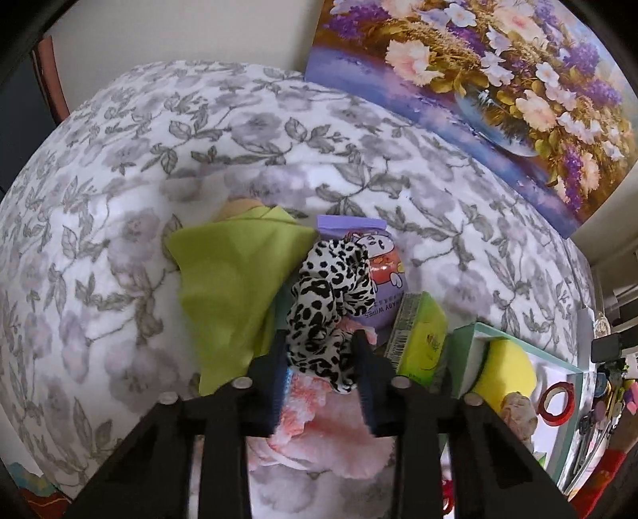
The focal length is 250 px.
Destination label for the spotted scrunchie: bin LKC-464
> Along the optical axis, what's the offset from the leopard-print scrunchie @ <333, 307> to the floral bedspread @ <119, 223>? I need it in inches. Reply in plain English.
Roughly 2.3 inches farther from the camera.
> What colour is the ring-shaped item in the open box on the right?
Red
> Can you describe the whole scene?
A gripper reaches over a pile of small items, including a green cloth, a spotted scrunchie and a pink fluffy piece, on a grey-and-white floral cover. A colourful flower picture stands behind them. On the right are an open box and a clutter of small objects.
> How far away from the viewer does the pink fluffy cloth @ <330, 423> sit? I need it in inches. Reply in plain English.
It's about 4.8 inches away.
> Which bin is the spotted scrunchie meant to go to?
LKC-464
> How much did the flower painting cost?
Can't tell from the photo
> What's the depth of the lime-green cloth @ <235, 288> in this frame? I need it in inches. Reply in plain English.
5.9 inches, roughly.
